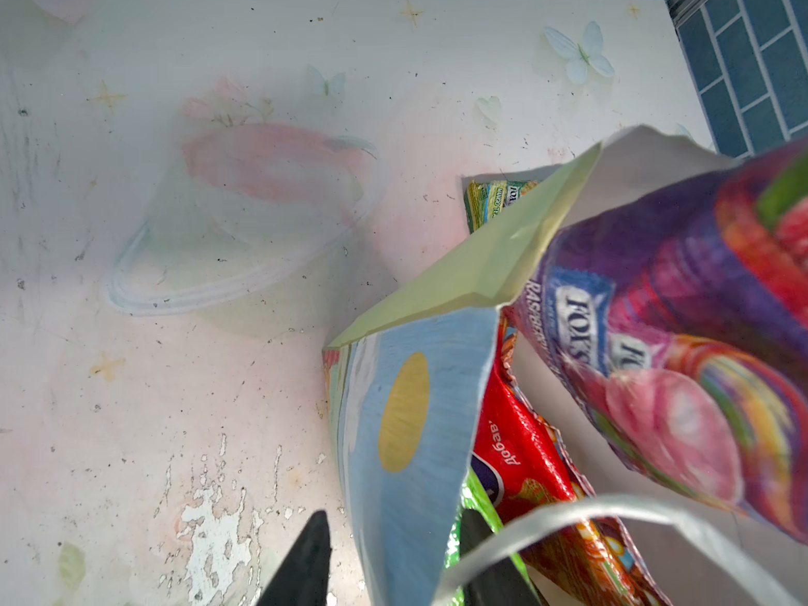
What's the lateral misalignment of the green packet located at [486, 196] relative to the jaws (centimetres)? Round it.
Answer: right 10
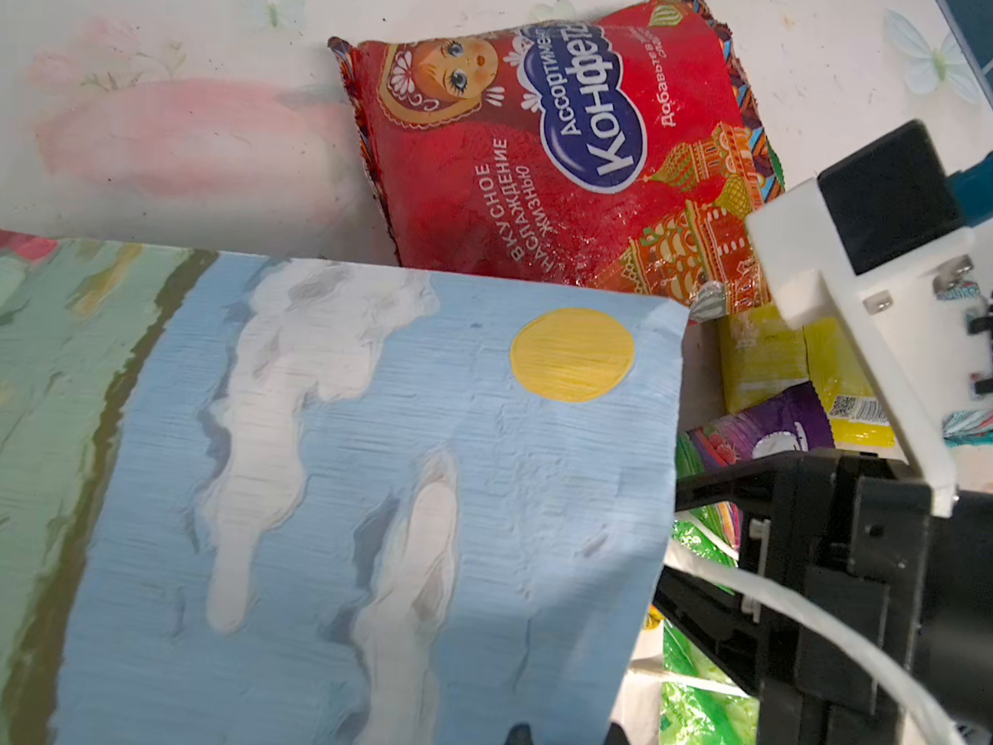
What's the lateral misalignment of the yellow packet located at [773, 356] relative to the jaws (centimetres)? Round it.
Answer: right 14
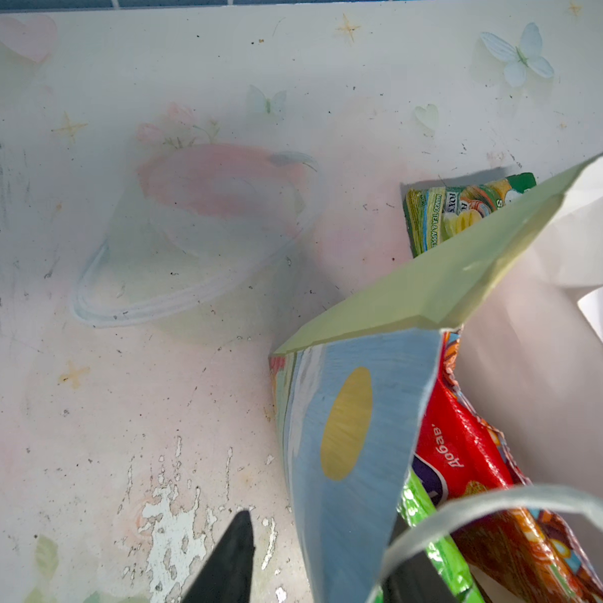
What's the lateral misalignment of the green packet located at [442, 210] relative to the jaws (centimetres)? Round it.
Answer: right 13
